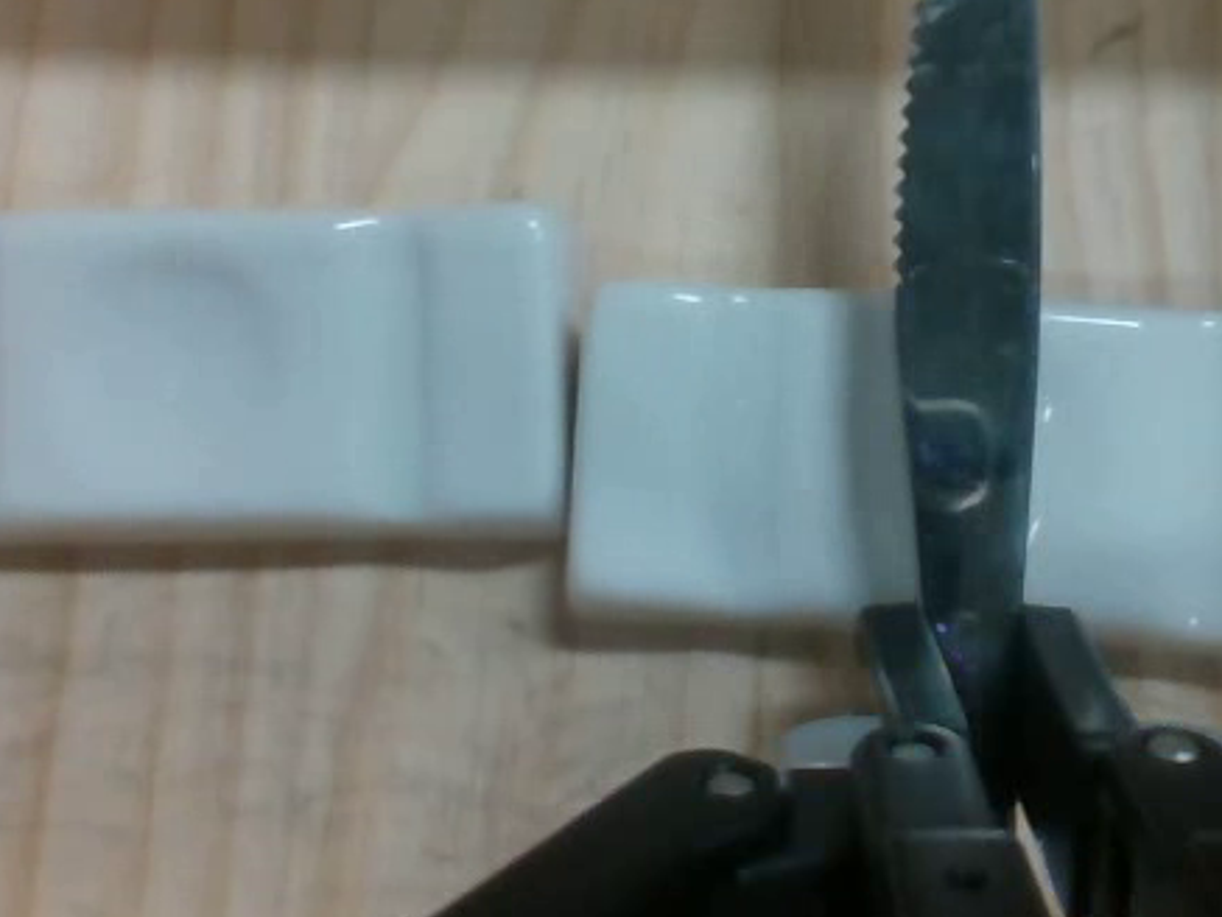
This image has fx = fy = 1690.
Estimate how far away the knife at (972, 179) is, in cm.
18.5
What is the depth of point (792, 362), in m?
0.228
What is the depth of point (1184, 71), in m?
0.260
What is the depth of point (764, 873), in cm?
12.8
